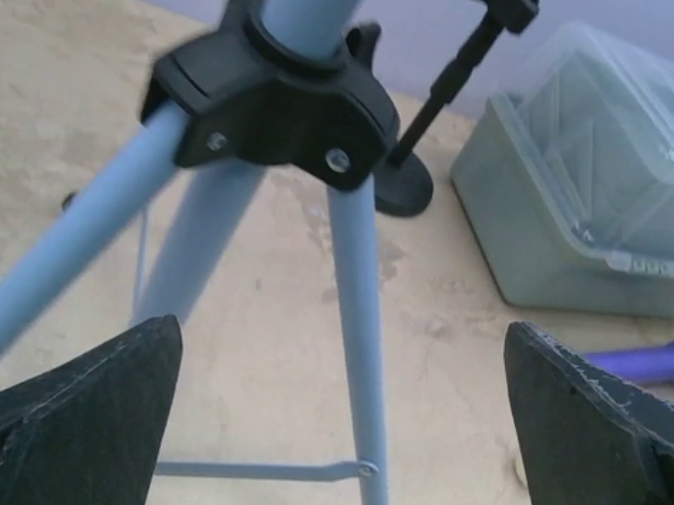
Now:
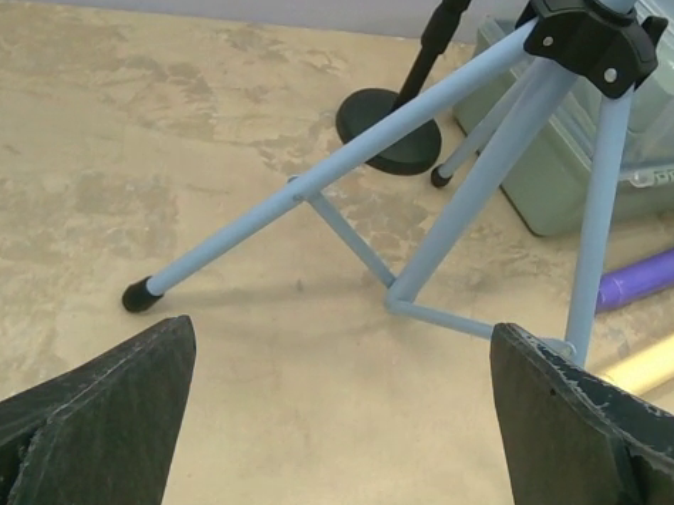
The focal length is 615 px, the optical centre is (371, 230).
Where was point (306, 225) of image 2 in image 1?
[281, 233]
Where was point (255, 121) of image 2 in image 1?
hidden
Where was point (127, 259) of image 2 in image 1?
hidden
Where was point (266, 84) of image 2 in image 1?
hidden
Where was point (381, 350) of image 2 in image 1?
[324, 366]
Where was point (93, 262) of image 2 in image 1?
[60, 207]
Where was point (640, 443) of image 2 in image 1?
on the gripper
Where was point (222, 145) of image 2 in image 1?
hidden
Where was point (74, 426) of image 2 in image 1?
on the gripper
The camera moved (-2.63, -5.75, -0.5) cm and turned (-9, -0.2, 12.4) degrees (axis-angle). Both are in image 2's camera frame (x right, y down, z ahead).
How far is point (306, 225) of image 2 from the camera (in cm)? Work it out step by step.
In image 1: (281, 233)
Lens distortion: small
Without the rotation = (281, 233) rotated by (9, 0.2, -12.4) degrees = (275, 156)
Shift in y = 156 - 225 = -69 px
Pixels from centre = 156 - 230 = -74 px
Depth = (focal length * move down - pixels from centre * move ahead) / shift = (615 * (-5.75) - (-74) * (-0.5)) / (-69) = (-3536.25 - 37) / (-69) = -3573.25 / (-69) = 51.8 cm
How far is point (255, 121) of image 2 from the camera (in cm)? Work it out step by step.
In image 1: hidden, so can't triangulate
Estimated depth ~ 56.7 cm
